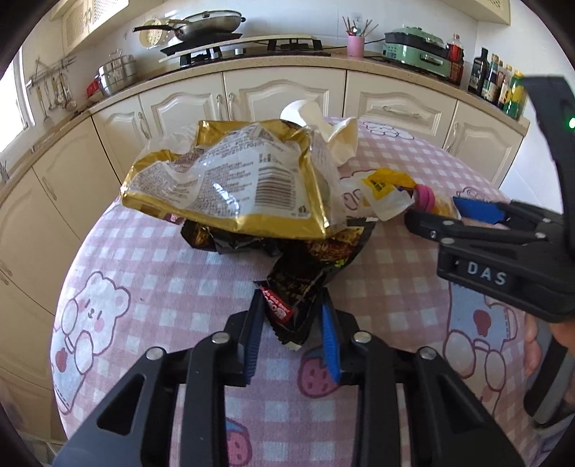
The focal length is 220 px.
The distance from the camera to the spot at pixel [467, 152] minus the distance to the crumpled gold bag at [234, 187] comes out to fifty-one centimetres.
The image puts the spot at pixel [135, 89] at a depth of fifty-nine centimetres.
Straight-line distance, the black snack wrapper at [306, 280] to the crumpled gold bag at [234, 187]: six centimetres.
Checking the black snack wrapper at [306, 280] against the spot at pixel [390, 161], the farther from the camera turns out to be the spot at pixel [390, 161].
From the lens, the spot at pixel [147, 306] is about thirteen centimetres away.
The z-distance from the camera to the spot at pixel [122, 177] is one hundred centimetres.
